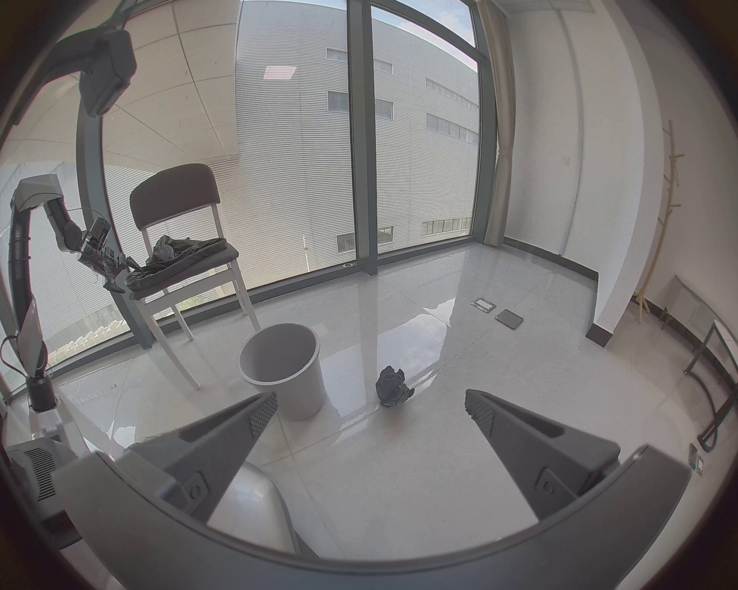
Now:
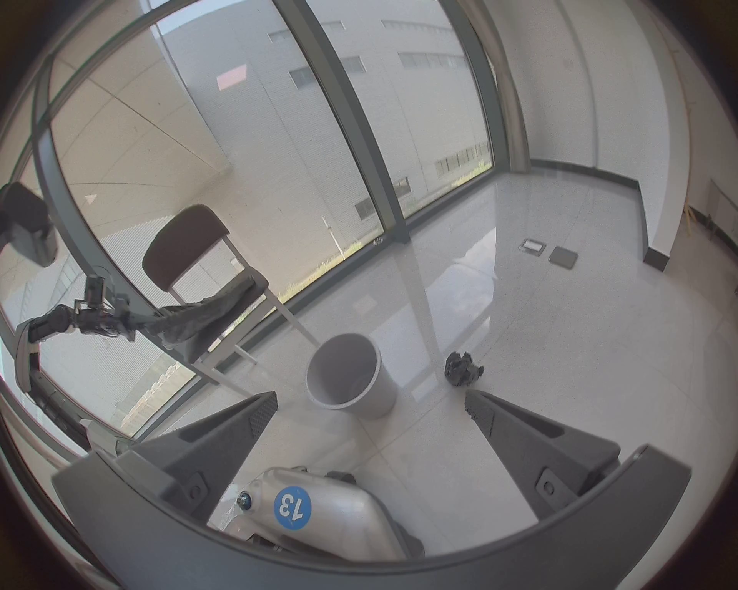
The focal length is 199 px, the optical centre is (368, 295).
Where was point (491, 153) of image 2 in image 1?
[471, 224]
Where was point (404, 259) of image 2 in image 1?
[366, 287]
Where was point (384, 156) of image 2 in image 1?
[379, 194]
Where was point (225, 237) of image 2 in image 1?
[214, 205]
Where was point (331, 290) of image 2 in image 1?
[290, 295]
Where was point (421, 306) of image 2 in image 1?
[370, 329]
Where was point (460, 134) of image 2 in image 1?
[450, 199]
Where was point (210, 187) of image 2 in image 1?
[221, 157]
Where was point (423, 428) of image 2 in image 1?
[342, 439]
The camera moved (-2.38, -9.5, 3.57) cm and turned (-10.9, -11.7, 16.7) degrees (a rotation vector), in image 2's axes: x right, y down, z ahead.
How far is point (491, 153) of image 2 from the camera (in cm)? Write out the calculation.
In image 1: (471, 224)
Lens distortion: too large to triangulate
Depth: about 150.0 cm
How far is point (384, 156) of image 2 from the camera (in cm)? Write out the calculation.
In image 1: (379, 194)
Lens distortion: too large to triangulate
Depth: about 107.7 cm
